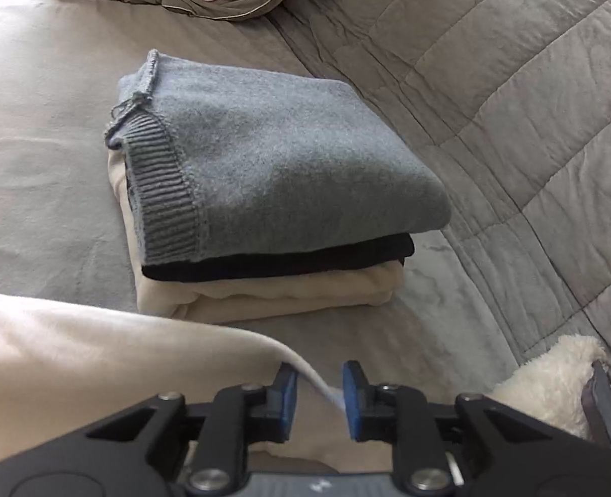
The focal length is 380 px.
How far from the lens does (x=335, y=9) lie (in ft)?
2.14

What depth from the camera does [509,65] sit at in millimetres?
411

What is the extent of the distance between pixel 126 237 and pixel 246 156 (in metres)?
0.13

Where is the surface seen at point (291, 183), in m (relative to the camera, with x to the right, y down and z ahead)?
(-0.007, -0.030, 0.173)

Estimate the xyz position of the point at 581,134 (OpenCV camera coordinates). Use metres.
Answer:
(0.321, -0.143, 0.341)

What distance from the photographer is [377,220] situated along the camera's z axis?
0.704 feet

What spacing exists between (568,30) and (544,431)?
53.6cm

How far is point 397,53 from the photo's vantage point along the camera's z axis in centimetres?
54.5

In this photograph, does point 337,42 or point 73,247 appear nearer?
point 73,247

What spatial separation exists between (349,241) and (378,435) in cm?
14.0

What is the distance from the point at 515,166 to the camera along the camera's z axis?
40.3 centimetres

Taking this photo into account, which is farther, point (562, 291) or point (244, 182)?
point (562, 291)

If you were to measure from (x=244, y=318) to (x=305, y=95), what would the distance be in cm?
15.6

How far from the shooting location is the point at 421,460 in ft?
0.20

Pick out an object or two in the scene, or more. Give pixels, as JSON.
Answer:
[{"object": "cream garment", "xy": [72, 354]}]

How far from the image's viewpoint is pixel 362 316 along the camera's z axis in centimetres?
29.7

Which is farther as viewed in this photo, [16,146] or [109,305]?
[16,146]

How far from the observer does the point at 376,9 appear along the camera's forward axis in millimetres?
582
